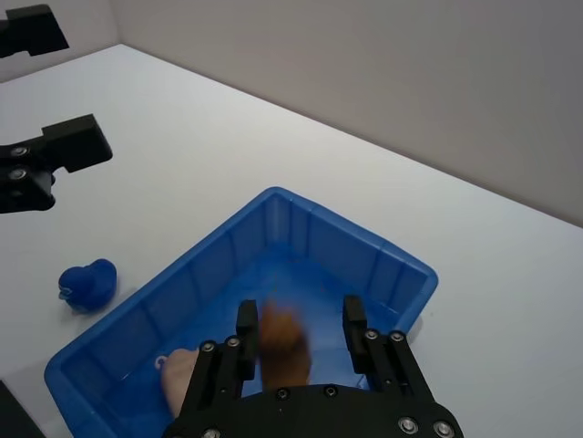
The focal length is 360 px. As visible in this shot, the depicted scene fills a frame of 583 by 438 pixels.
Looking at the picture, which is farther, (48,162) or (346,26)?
(346,26)

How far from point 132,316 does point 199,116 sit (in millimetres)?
398

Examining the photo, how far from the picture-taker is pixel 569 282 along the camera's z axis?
14.45 inches

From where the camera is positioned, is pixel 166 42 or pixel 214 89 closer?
pixel 214 89

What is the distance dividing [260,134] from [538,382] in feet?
1.470

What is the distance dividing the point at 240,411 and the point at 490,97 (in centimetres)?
43.9

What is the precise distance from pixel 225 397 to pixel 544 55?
430mm

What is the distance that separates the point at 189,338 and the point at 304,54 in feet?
1.397

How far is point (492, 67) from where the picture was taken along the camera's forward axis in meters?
0.392

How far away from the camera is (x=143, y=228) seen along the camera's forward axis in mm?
419

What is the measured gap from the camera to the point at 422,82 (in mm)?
449

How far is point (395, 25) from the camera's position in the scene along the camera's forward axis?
0.430m

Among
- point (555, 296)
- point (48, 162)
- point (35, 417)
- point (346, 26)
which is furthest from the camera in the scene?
point (346, 26)

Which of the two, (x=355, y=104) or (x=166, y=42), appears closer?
(x=355, y=104)

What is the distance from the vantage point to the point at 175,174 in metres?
0.485

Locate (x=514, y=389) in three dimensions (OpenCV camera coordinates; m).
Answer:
(0.187, 0.141, 0.296)

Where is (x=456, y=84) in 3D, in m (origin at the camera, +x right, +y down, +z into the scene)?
(0.200, -0.161, 0.425)

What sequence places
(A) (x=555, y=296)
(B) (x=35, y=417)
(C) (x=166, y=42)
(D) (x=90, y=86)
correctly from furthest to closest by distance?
(C) (x=166, y=42)
(D) (x=90, y=86)
(A) (x=555, y=296)
(B) (x=35, y=417)

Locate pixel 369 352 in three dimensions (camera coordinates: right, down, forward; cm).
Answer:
(3.2, 5.4, 14.4)

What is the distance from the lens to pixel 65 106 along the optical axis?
0.600 metres

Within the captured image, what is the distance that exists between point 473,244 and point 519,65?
196 millimetres

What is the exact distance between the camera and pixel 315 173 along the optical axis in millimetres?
489

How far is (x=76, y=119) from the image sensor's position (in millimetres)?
133
